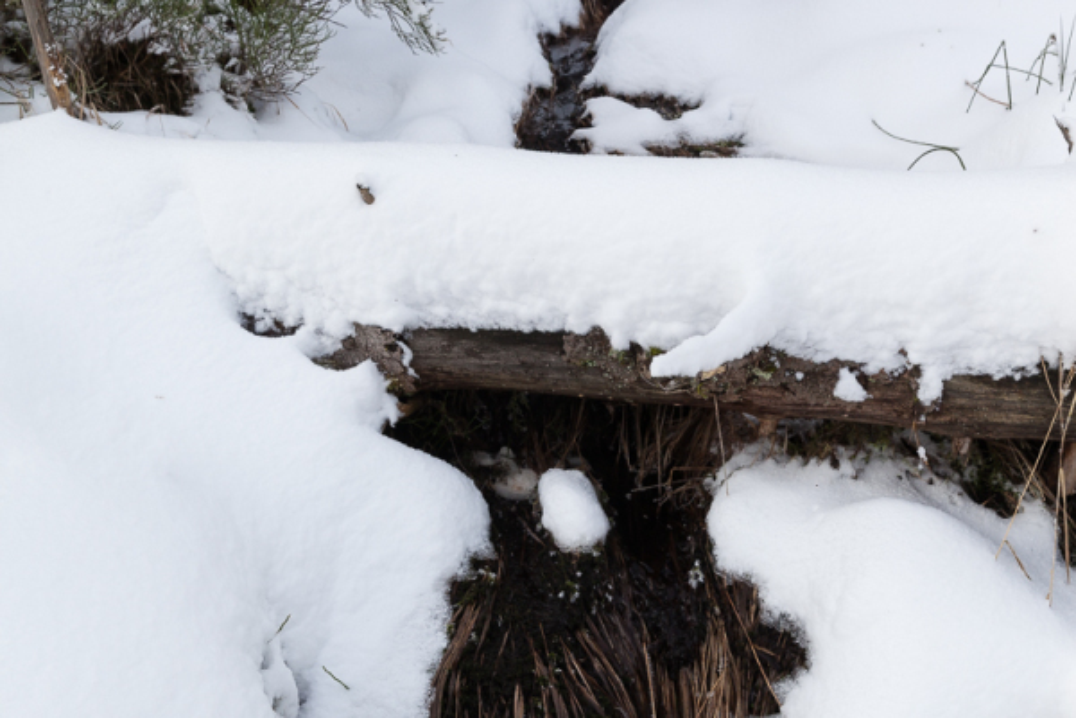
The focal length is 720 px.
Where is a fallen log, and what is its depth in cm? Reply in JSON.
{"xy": [714, 386], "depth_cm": 130.8}
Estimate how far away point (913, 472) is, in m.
1.55
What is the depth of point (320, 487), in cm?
131.6
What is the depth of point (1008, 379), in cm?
123.1
